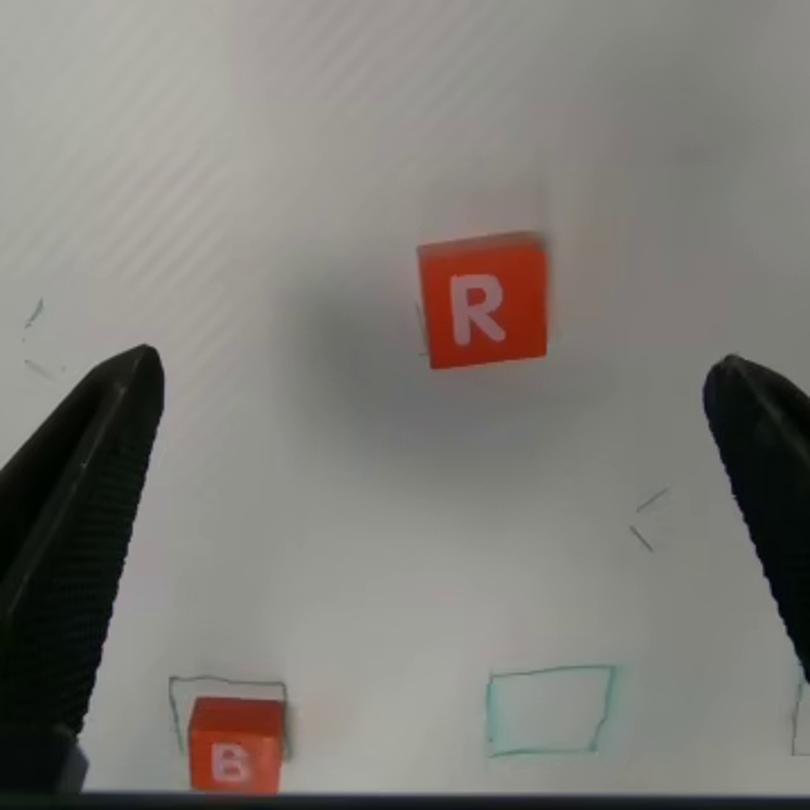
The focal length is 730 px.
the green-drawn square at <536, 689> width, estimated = 0.04 meters
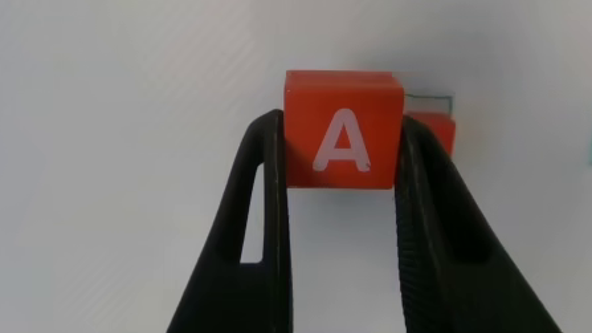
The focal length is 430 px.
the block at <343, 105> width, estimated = 0.03 meters
